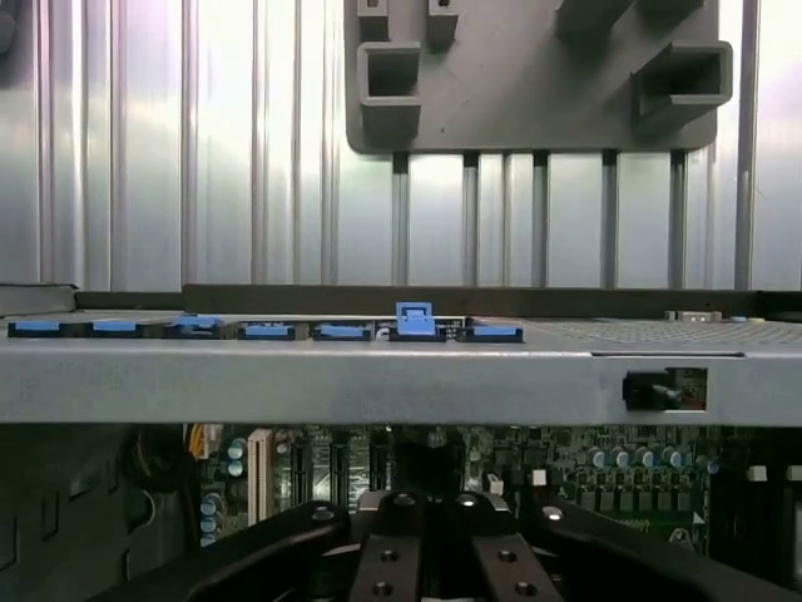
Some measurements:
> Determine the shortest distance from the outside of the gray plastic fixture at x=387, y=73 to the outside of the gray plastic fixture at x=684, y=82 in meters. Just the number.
0.117
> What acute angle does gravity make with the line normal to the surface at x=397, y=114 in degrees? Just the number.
86
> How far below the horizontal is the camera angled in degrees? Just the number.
88
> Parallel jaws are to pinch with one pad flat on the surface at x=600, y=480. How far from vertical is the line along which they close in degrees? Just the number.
2
